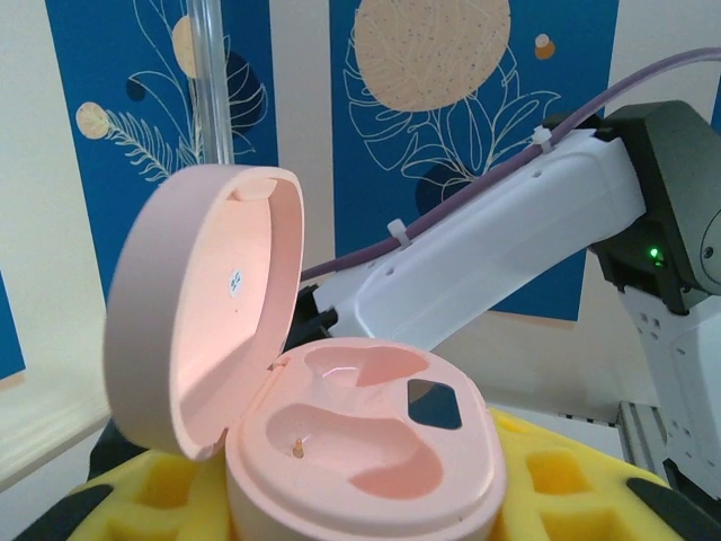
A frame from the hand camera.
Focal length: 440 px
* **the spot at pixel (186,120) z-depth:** 784 mm
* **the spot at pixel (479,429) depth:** 69 mm
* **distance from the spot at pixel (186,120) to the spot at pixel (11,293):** 400 mm
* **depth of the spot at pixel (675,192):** 215 mm
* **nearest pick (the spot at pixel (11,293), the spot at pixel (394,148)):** the spot at pixel (11,293)
